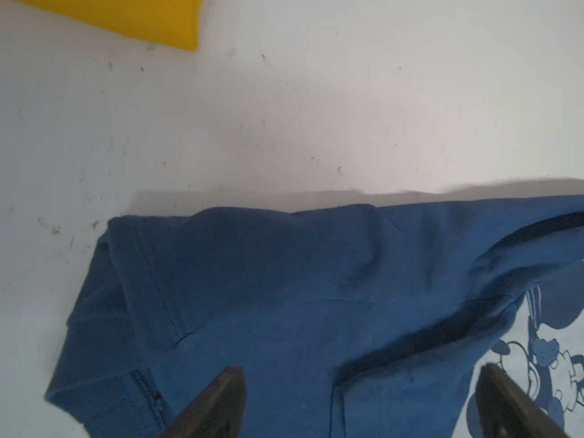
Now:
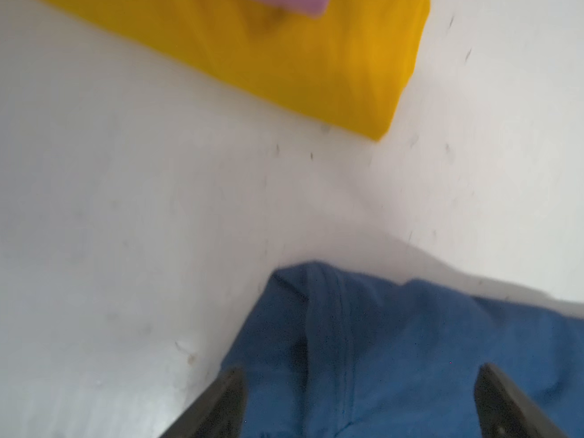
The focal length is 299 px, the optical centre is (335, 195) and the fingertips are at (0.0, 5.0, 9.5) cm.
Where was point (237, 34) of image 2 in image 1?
out of view
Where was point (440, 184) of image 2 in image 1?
[262, 84]
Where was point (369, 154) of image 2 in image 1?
[194, 65]
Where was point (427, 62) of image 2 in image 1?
out of view
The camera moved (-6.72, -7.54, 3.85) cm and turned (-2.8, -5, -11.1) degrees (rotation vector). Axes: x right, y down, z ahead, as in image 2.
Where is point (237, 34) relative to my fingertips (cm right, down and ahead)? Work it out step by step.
Match in image 1: out of view, so can't triangulate
Estimated depth ≈ 9.2 cm
Right of the camera ≈ -3.1 cm
Down from the camera ≈ -4.7 cm
From the fingertips = (right, down, depth) − fingertips = (-3.1, -4.7, 9.2) − (0.0, 5.0, 9.5) = (-3.1, -9.7, -0.3) cm
If I closed now, would that point be between the fingertips? no
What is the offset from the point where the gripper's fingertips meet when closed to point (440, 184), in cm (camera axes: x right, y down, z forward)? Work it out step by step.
Match in image 1: (262, 84)
Lens distortion: small
With the camera's turn undone = (262, 84) rotated by (2.8, 5, 11.1) degrees = (312, 59)
Shift in x = 312 − 440 = -128 px
Pixels from centre = 312 − 335 = -23 px
Depth = (focal length × move right − pixels from centre × move ahead) / shift = (299 × (-6.72) − (-23) × 3.85) / (-128) = (-2009.28 − (-88.55)) / (-128) = -1920.73 / (-128) = 15.0 cm
Right of the camera = (x − centre x) × depth / focal length = (440 − 335) × 15.0 / 299 = 5.3 cm
Down from the camera = (y − centre y) × depth / focal length = (184 − 195) × 15.0 / 299 = -0.6 cm
From the fingertips = (right, down, depth) − fingertips = (5.3, -0.6, 15.0) − (0.0, 5.0, 9.5) = (5.3, -5.6, 5.5) cm
If I closed now, would that point be between the fingertips? no
